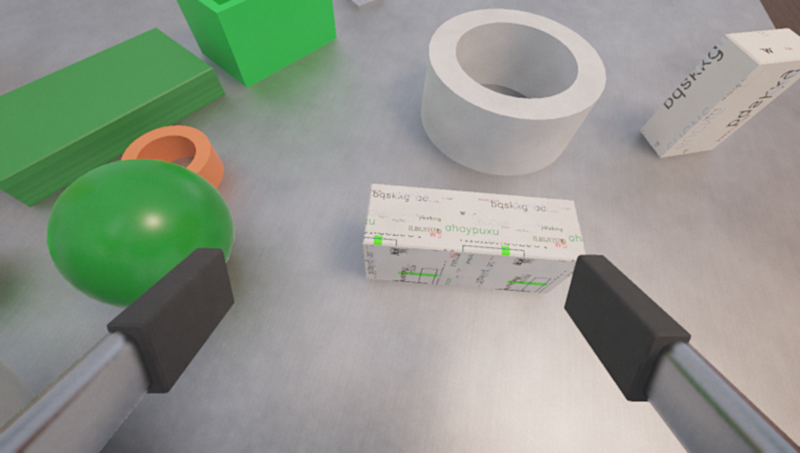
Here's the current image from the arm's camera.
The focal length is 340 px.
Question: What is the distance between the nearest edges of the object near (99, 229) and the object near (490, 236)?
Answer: 2.5 in

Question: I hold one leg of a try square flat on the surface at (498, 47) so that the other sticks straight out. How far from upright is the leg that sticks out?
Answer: 90 degrees

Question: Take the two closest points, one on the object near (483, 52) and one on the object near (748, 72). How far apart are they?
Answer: 2.1 in

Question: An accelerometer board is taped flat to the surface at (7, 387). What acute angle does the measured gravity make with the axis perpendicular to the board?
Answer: 76 degrees

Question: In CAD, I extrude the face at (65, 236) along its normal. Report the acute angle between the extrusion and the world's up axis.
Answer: 36 degrees

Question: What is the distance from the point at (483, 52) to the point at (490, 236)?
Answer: 6.4 in

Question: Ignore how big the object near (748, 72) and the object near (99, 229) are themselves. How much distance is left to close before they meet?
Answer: 10.9 in

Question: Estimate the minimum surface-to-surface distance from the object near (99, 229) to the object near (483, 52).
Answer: 5.2 in

